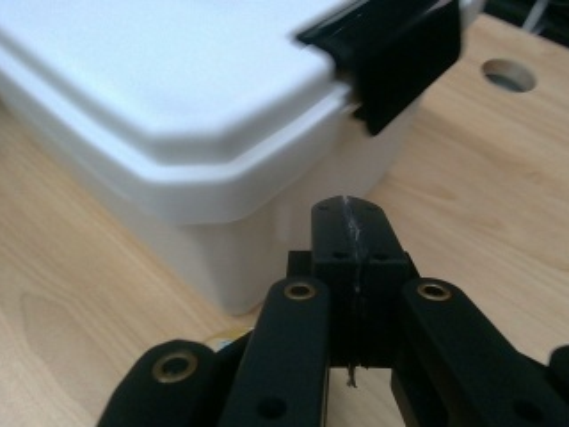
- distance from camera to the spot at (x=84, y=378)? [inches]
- 7.6 in
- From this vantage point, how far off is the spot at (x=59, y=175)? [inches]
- 10.5 in
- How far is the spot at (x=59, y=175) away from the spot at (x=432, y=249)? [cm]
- 25.0 cm
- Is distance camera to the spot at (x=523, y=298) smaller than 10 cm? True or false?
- false
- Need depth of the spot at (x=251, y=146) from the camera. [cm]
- 10.2 cm
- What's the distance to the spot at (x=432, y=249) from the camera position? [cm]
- 23.7 cm
